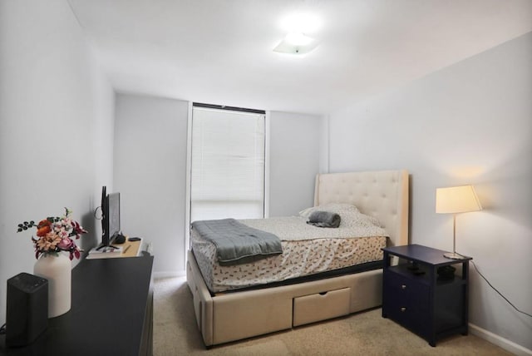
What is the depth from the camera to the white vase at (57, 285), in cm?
104.3
